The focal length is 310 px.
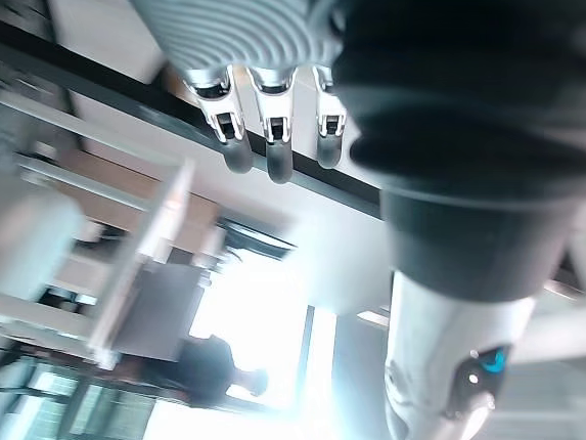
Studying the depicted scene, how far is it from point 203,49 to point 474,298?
0.083 meters

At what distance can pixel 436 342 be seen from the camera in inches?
3.29

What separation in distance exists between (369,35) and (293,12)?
15 mm

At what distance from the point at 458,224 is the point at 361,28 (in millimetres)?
41

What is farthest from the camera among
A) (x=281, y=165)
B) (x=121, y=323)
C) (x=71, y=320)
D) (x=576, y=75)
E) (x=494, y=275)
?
(x=121, y=323)

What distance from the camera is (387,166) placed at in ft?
0.206

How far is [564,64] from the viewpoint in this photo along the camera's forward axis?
4.6cm

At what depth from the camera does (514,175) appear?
52mm

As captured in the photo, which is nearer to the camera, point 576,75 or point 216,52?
point 576,75

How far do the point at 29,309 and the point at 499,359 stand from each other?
1.026 meters

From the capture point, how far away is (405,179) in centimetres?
6.1

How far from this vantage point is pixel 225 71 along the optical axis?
0.279 ft

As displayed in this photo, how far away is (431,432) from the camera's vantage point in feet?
0.350

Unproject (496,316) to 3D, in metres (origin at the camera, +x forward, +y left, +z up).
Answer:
(0.075, -0.049, -0.023)

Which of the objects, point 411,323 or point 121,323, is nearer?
point 411,323

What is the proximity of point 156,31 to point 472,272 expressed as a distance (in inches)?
3.41

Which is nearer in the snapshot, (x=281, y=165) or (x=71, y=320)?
(x=281, y=165)

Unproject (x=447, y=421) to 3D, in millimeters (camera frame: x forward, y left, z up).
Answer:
(102, -51, -67)

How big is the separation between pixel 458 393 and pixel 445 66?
95 mm

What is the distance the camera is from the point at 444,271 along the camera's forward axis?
0.069 metres

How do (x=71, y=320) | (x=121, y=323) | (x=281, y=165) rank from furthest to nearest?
(x=121, y=323), (x=71, y=320), (x=281, y=165)

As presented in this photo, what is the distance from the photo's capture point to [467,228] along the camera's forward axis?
6.1 centimetres

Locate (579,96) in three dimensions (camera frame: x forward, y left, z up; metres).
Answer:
(0.048, -0.044, 0.019)
